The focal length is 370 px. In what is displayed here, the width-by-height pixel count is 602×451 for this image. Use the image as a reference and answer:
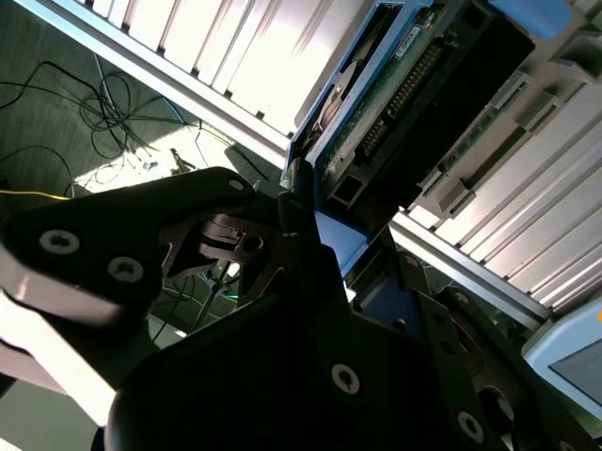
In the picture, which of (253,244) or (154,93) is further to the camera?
(154,93)

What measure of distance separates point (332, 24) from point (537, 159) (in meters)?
0.25

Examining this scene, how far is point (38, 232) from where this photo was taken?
0.07 meters

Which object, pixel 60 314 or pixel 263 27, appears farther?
pixel 263 27

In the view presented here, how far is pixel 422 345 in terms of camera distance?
3.46 inches

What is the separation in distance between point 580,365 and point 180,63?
2.008 ft

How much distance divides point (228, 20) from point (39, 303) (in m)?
0.36

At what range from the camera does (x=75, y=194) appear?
4.873ft

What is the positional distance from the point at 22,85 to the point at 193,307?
1.09m

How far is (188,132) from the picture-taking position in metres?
1.31

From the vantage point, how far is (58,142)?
1372 millimetres

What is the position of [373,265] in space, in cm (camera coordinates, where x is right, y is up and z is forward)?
(2.7, -1.5, 13.5)

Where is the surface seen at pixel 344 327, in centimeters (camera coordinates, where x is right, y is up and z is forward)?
(0.9, -2.2, 7.8)

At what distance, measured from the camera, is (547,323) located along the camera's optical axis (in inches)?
18.63

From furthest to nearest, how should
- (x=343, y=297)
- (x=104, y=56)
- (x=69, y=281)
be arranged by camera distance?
1. (x=104, y=56)
2. (x=343, y=297)
3. (x=69, y=281)

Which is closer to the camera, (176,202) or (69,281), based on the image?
(69,281)

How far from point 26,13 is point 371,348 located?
1.55 metres

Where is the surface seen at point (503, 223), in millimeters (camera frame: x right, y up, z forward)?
(237, 1, 430)

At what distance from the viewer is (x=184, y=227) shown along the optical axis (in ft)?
0.30

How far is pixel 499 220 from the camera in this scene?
0.43 m

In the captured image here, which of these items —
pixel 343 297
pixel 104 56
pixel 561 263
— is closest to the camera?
pixel 343 297

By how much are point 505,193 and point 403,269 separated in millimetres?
352

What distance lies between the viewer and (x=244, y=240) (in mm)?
113
